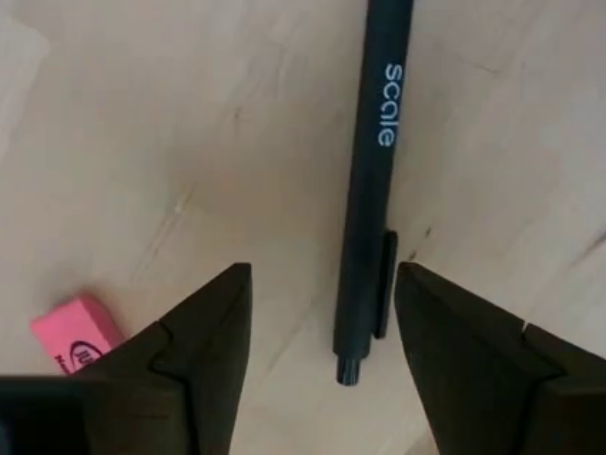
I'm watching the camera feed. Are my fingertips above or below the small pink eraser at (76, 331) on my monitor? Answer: above
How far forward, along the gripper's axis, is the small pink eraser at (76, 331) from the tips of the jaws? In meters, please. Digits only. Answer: 0.015
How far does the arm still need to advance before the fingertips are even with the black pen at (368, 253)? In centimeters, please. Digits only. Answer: 1.0
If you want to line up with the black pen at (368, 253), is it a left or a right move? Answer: right
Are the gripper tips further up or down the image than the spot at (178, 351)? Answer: up
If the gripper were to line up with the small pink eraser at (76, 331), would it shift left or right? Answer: left
